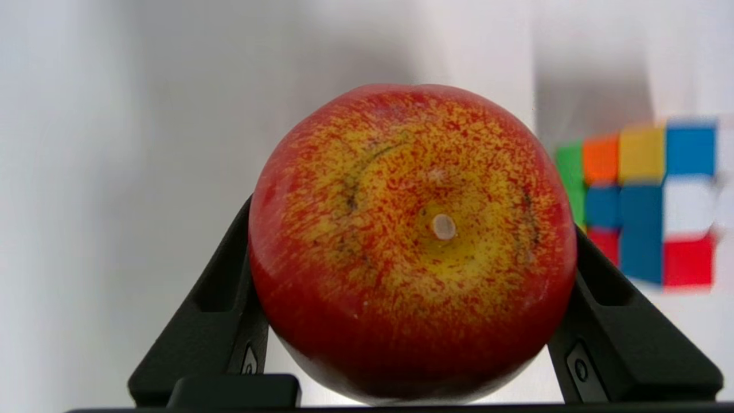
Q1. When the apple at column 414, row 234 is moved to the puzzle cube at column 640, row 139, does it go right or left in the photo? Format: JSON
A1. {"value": "right"}

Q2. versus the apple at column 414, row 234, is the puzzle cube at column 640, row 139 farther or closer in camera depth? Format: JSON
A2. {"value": "farther"}

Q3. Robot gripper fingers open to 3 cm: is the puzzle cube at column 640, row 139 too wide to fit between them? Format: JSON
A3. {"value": false}

